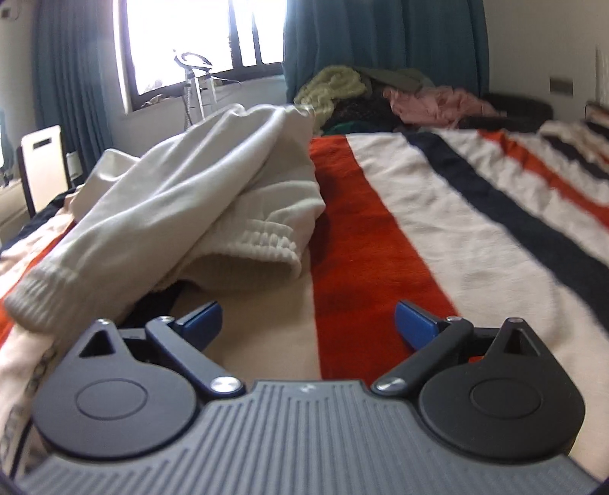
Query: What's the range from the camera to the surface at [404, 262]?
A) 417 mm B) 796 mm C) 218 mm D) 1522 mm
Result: C
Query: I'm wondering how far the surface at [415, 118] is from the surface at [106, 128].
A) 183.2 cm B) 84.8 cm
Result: A
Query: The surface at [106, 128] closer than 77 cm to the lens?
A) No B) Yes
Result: A
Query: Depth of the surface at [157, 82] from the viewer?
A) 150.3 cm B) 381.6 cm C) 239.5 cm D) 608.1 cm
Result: A
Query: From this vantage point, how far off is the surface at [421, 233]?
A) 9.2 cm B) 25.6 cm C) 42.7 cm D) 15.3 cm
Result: B
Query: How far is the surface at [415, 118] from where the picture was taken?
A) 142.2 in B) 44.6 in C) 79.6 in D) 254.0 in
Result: B
